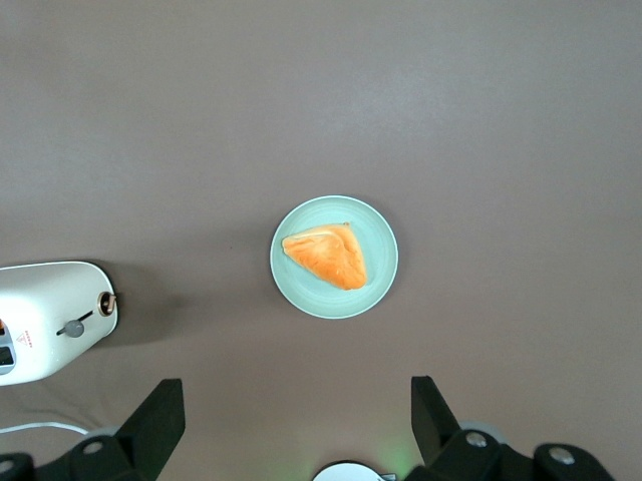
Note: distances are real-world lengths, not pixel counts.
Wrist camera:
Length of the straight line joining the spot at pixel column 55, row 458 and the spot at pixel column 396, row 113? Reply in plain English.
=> Close to 863mm.
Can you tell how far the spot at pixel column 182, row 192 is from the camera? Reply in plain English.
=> The depth is 610mm.
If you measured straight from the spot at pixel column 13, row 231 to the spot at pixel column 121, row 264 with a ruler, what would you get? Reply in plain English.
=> approx 183mm
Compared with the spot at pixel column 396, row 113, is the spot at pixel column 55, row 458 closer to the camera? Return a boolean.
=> false
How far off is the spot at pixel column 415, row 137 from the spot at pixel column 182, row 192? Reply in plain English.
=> My estimate is 374mm.
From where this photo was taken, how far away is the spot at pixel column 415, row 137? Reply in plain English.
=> It's roughly 588mm from the lens.
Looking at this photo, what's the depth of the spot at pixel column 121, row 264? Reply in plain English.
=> Its depth is about 635mm.
